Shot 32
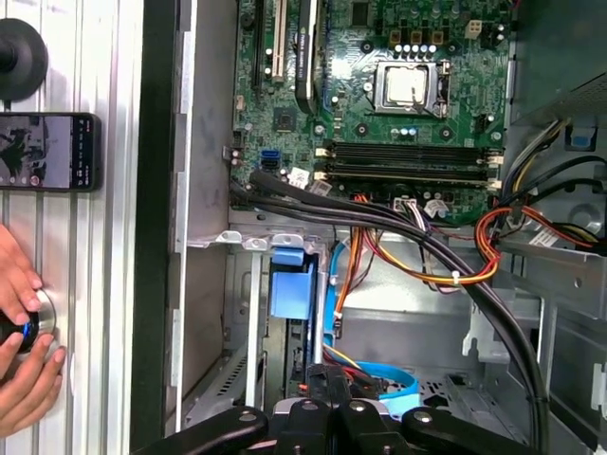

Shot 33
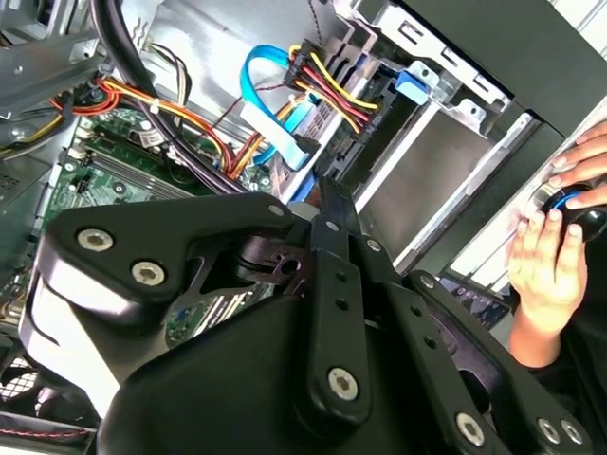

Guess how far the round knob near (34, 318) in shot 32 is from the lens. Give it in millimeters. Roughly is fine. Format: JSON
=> {"value_mm": 377}
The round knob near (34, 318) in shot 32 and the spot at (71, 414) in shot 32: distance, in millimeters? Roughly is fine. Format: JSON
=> {"value_mm": 115}
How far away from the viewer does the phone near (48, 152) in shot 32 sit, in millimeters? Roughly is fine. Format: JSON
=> {"value_mm": 378}
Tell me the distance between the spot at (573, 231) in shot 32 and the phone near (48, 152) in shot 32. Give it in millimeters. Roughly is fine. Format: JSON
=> {"value_mm": 507}
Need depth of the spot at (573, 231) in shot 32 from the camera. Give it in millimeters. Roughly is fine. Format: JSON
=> {"value_mm": 325}
